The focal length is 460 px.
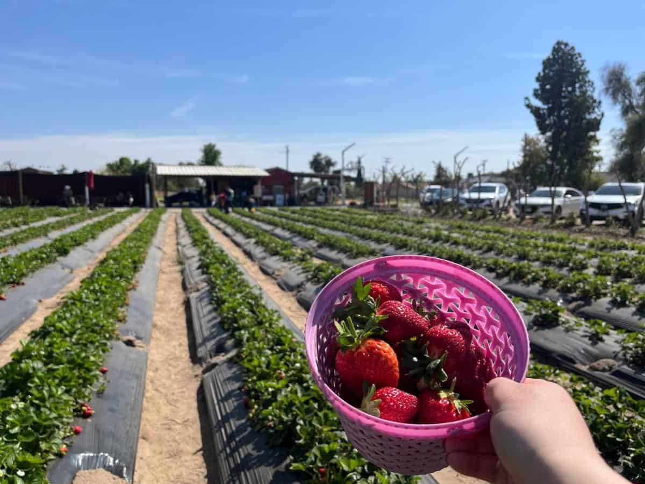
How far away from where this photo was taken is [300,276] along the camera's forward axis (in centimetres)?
959

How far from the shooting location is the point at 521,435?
118 cm

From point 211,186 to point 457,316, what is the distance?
37.7 m

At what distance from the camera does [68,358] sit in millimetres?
4137

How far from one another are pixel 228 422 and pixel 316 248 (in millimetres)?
9852

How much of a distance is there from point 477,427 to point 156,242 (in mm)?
15198

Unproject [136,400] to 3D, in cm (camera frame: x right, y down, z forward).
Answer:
(-173, 147, 429)

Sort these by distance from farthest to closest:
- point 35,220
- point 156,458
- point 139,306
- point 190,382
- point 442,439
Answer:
point 35,220 > point 139,306 > point 190,382 > point 156,458 > point 442,439

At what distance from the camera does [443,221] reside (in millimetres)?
21406

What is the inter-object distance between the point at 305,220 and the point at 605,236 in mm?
11991

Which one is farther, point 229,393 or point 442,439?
point 229,393

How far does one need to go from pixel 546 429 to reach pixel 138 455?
11.3 ft

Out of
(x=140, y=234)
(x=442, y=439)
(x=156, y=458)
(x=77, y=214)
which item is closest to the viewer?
(x=442, y=439)

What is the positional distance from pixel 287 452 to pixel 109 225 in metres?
17.1

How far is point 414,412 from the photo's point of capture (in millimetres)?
1526

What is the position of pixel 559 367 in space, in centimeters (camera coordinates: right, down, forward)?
(261, 138, 507)

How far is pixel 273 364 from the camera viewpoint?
4.35m

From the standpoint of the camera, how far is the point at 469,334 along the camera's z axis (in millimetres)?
1839

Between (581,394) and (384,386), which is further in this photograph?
(581,394)

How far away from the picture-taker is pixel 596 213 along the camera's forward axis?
59.2ft

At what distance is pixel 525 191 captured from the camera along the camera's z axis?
68.5ft

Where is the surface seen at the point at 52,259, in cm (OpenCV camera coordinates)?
(-591, 38, 1009)

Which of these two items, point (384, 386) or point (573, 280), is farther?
point (573, 280)
